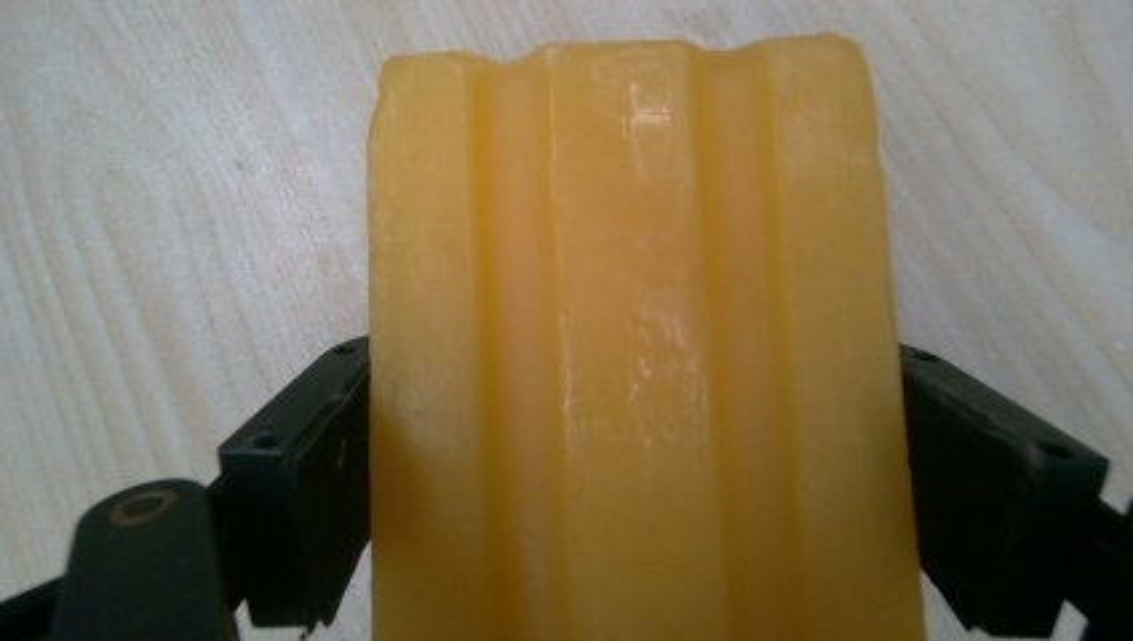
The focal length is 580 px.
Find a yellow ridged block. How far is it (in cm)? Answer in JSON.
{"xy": [629, 348], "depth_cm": 7.7}
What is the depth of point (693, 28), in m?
0.111
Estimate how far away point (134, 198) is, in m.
0.111
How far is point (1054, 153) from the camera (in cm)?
10.7
